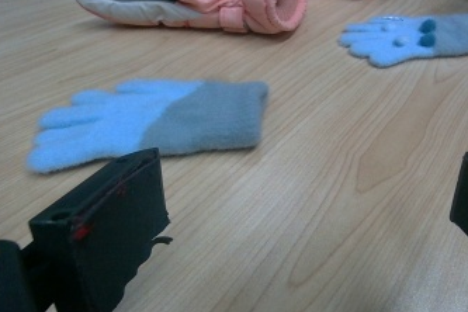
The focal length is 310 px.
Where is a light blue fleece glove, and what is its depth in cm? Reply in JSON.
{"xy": [182, 117], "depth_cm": 17.9}
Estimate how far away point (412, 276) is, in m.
0.124
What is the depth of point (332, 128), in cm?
18.9
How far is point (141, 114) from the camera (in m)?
0.183
